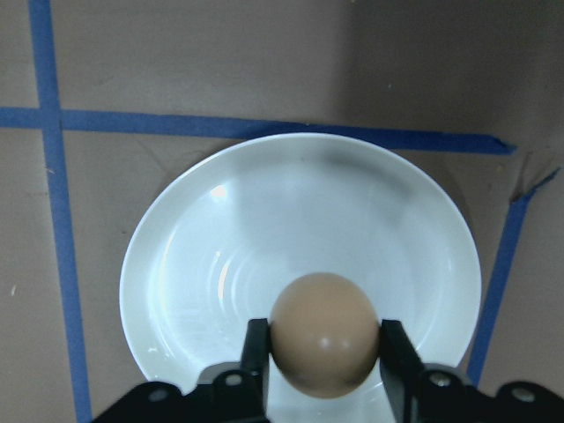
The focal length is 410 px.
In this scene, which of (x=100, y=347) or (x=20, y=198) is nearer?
(x=20, y=198)

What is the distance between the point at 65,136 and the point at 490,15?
7.76 inches

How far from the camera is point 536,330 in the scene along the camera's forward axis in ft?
0.749

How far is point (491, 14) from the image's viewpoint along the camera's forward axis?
175 mm

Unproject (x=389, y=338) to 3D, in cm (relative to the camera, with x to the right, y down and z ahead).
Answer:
(3.4, 4.2, 13.4)

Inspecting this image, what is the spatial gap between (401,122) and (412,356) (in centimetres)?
11.0

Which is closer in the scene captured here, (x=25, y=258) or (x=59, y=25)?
(x=59, y=25)

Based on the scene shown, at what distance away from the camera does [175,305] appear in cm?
21.5

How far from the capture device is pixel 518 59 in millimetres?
182

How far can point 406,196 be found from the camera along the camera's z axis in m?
0.194

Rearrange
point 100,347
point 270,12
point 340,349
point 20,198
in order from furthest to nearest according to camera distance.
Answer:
point 100,347, point 20,198, point 270,12, point 340,349

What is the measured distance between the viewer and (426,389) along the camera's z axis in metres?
0.104

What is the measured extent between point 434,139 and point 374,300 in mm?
87

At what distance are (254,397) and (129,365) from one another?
15.5 cm

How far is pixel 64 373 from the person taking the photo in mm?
232

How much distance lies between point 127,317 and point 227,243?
0.064 metres

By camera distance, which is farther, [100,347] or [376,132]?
[100,347]

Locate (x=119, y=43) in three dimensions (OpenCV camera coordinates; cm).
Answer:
(-7.2, -7.3, 17.6)

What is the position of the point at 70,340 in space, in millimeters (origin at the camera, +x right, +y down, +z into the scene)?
(-120, 72, 226)

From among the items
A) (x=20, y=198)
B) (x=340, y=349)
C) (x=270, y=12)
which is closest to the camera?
(x=340, y=349)

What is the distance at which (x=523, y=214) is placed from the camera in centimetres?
20.5

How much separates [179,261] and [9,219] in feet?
0.280

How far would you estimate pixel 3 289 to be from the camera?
0.700 feet
